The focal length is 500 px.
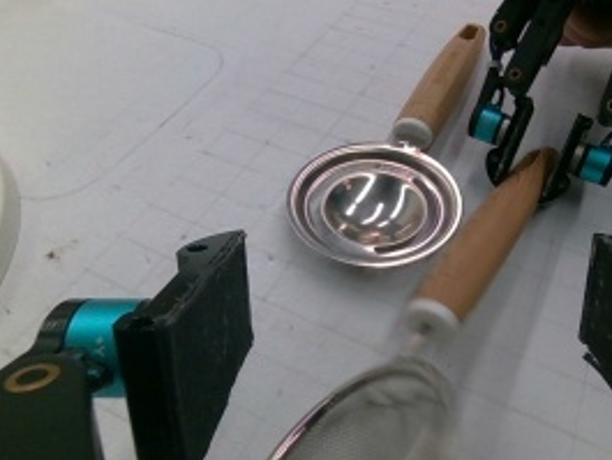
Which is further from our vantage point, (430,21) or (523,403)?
(430,21)

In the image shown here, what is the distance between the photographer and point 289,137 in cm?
25.8

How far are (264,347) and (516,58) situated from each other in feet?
0.52

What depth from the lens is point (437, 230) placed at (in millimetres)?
197

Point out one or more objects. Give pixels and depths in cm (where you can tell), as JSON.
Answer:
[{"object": "shiny metal ladle-like scoop", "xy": [375, 202], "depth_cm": 21.2}, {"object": "small mesh strainer", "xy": [363, 438]}]

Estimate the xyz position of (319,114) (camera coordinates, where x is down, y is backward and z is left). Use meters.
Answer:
(-0.061, -0.268, -0.008)

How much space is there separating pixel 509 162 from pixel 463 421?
4.56 inches

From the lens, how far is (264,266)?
0.676ft

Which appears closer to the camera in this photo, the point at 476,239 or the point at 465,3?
the point at 476,239

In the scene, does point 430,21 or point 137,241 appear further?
point 430,21

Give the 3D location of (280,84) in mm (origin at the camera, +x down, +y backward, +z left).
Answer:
(-82, -287, 13)

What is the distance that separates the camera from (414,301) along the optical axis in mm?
166

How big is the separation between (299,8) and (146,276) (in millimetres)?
224

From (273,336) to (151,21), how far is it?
24.5 cm

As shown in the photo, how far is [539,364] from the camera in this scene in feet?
0.56

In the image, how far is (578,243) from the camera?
20.3 cm

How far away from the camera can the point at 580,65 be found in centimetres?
28.9

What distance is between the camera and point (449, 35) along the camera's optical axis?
1.034 feet
